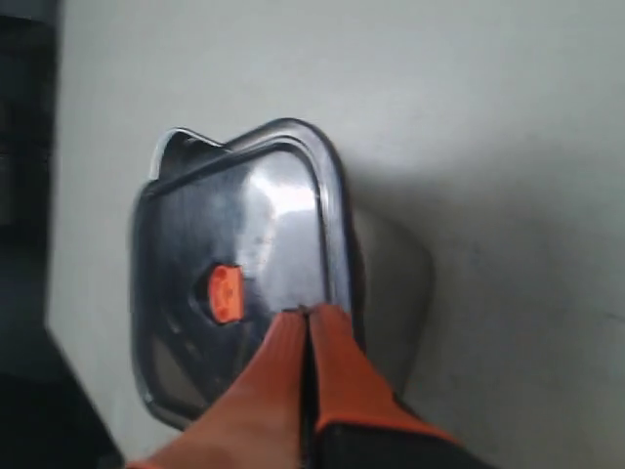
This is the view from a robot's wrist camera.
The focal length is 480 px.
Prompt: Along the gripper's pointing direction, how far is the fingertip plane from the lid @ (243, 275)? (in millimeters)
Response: 117

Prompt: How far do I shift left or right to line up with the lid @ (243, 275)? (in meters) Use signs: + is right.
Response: -0.032

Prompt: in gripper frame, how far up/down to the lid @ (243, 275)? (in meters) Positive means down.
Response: 0.042

